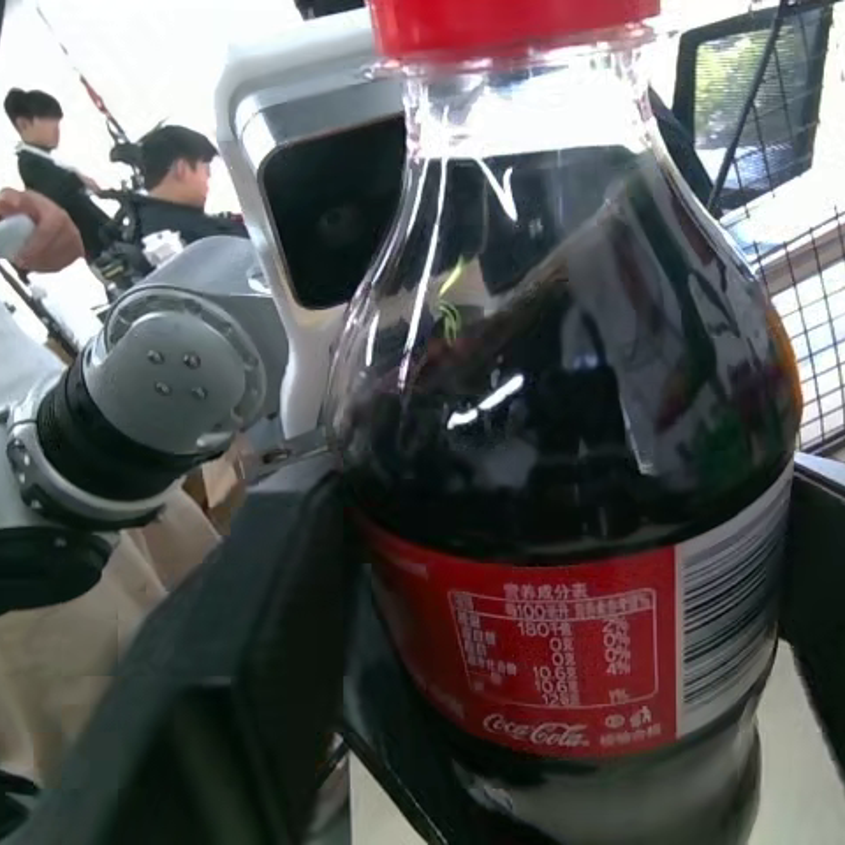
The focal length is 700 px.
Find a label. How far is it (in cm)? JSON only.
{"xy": [608, 655], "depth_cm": 7.1}
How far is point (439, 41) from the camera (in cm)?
6.4
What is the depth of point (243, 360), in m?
0.22
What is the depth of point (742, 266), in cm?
7.8
